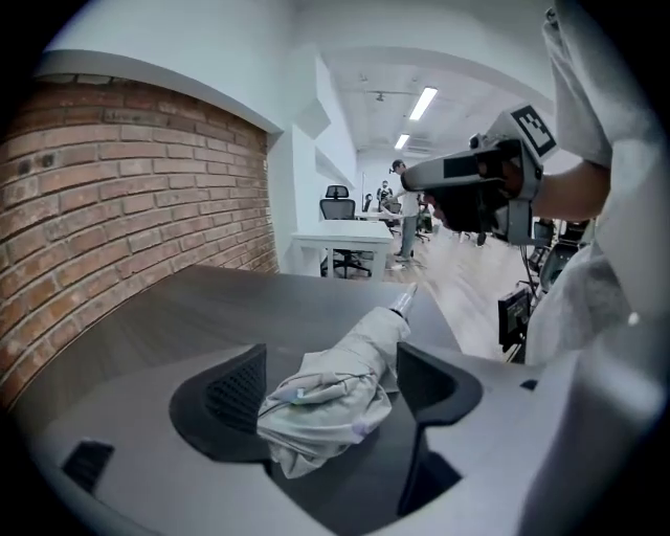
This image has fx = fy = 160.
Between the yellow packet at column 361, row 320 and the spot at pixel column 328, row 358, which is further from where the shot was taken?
yellow packet not found
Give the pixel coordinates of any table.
column 209, row 314
